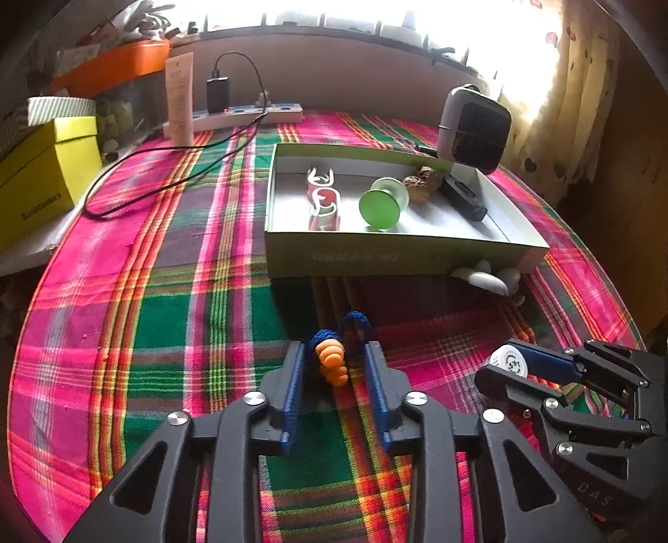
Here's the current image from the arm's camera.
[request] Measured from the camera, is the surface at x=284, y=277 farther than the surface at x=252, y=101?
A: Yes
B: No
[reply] B
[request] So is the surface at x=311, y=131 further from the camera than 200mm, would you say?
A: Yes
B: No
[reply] A
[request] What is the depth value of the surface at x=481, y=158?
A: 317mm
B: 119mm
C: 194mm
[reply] A
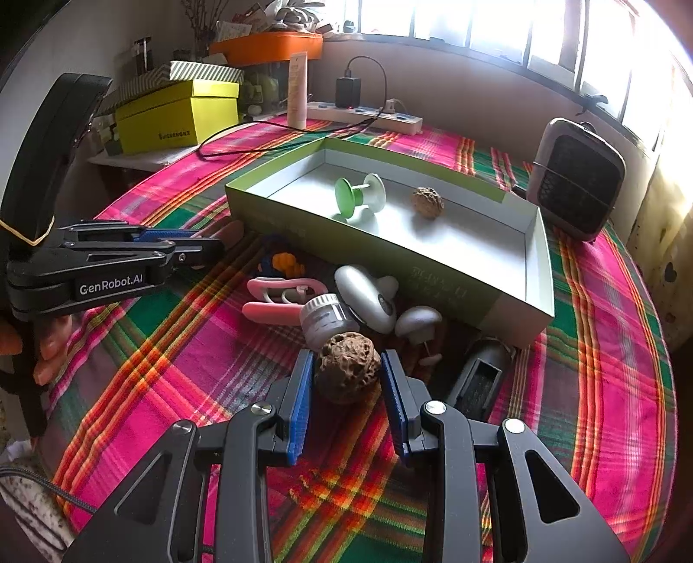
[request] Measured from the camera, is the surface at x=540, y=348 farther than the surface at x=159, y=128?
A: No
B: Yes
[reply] A
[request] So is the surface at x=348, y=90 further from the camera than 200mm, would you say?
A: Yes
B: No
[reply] A
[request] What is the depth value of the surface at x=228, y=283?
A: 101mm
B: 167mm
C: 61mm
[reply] B
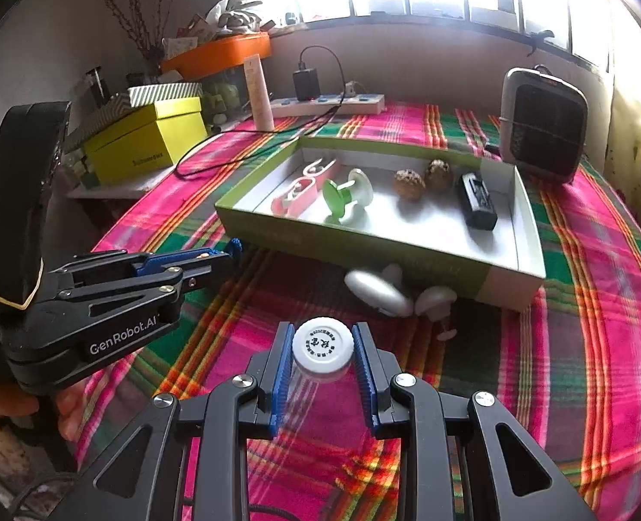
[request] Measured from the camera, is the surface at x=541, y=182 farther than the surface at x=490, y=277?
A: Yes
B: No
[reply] A
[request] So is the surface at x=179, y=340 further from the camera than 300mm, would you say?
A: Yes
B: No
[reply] B
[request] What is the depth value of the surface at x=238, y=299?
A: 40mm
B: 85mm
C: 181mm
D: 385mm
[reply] C
